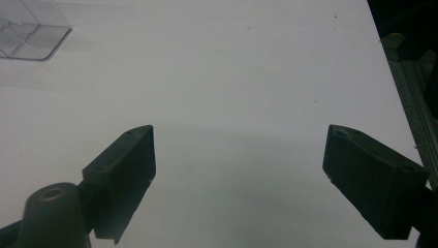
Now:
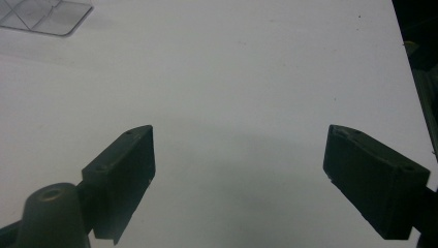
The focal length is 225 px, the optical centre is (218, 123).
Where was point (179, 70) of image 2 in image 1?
[159, 85]
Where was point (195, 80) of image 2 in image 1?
[175, 93]
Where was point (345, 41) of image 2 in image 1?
[323, 42]
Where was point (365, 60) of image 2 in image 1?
[343, 59]
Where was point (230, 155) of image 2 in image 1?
[213, 167]
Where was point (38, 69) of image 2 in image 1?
[18, 96]
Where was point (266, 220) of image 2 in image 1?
[251, 231]
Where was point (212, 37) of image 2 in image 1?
[190, 49]
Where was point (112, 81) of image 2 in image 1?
[92, 101]
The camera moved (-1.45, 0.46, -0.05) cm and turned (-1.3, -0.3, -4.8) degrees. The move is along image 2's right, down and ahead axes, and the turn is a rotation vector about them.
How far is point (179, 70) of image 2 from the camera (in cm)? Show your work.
In image 1: (159, 85)
Lens distortion: small
Corrected for the turn = (159, 85) rotated by (1.3, 0.3, 4.8) degrees = (164, 75)
Parallax in x = 164 - 179 = -15 px
Pixels from centre = 164 - 218 = -54 px
Depth = (focal length · move right - pixels from centre · move ahead) / parallax = (225 · (-1.45) - (-54) · (-0.05)) / (-15) = (-326.25 - 2.7) / (-15) = -328.95 / (-15) = 21.9 cm
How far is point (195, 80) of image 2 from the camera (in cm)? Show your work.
In image 1: (175, 93)
Lens distortion: small
Corrected for the turn = (175, 93) rotated by (1.3, 0.3, 4.8) degrees = (179, 84)
Parallax in x = 179 - 195 = -16 px
Pixels from centre = 179 - 218 = -39 px
Depth = (focal length · move right - pixels from centre · move ahead) / parallax = (225 · (-1.45) - (-39) · (-0.05)) / (-16) = (-326.25 - 1.95) / (-16) = -328.2 / (-16) = 20.5 cm
